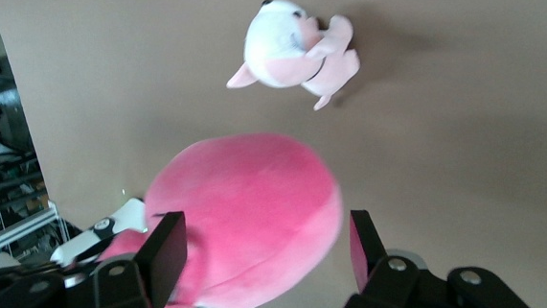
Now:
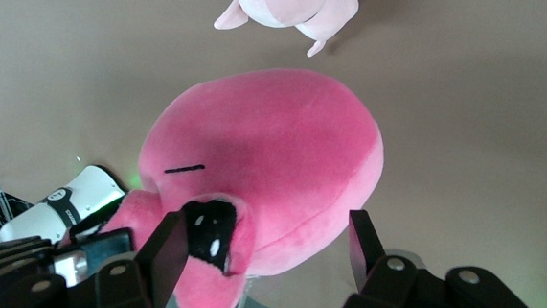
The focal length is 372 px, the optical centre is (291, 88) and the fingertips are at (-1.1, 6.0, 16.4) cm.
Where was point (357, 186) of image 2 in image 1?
[303, 241]
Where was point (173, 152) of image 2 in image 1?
[161, 200]
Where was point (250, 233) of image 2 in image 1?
[198, 272]
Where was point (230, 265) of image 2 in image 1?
[177, 296]
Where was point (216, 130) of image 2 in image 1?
[191, 185]
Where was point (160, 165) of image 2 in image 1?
[152, 209]
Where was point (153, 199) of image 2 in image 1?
[140, 236]
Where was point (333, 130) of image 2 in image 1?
[284, 192]
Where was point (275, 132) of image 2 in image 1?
[233, 191]
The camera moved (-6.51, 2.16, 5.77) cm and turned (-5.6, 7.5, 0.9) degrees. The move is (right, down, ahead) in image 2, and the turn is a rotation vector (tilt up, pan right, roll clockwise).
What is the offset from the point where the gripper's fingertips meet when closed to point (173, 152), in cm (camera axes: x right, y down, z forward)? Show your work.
Same point in image 1: (161, 200)
Lens distortion: small
With the camera's turn undone = (161, 200) rotated by (5.6, -7.5, -0.9) degrees = (109, 169)
Shift in x = 109 - 173 = -64 px
Pixels from centre = 109 - 291 = -182 px
Depth = (focal length × move right - pixels from centre × move ahead) / shift = (372 × (-6.51) - (-182) × 5.77) / (-64) = (-2421.72 - (-1050.14)) / (-64) = -1371.58 / (-64) = 21.4 cm
Right of the camera = (x - centre x) × depth / focal length = (173 - 291) × 21.4 / 372 = -6.8 cm
Down from the camera = (y - centre y) × depth / focal length = (152 - 88) × 21.4 / 372 = 3.7 cm
From the fingertips = (right, down, depth) - fingertips = (-6.8, 3.7, 21.4) - (-1.1, 6.0, 16.4) = (-5.7, -2.3, 5.0) cm
Would the fingertips close on that exact spot? no
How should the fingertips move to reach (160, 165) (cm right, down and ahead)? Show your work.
Same point in image 1: (152, 209)
Lens distortion: small
With the camera's turn undone = (152, 209) rotated by (5.6, -7.5, -0.9) degrees = (100, 178)
Shift in x = 100 - 160 = -60 px
Pixels from centre = 100 - 291 = -191 px
Depth = (focal length × move right - pixels from centre × move ahead) / shift = (372 × (-6.51) - (-191) × 5.77) / (-60) = (-2421.72 - (-1102.07)) / (-60) = -1319.65 / (-60) = 22.0 cm
Right of the camera = (x - centre x) × depth / focal length = (160 - 291) × 22.0 / 372 = -7.7 cm
Down from the camera = (y - centre y) × depth / focal length = (165 - 88) × 22.0 / 372 = 4.6 cm
From the fingertips = (right, down, depth) - fingertips = (-7.7, 4.6, 22.0) - (-1.1, 6.0, 16.4) = (-6.6, -1.4, 5.6) cm
Would the fingertips close on that exact spot? no
